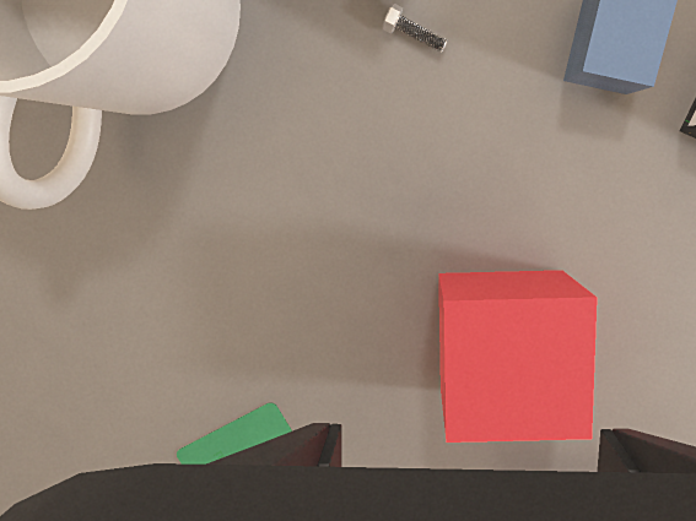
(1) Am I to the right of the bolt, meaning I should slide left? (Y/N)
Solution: Y.
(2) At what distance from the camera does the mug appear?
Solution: Estimated at 186 mm.
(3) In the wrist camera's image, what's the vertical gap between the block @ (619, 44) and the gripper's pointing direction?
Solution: Should be 95 mm up.
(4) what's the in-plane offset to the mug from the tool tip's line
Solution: Jog 102 mm to the left and 79 mm up.
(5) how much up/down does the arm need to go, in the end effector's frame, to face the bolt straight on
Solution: The bolt is 105 mm up.
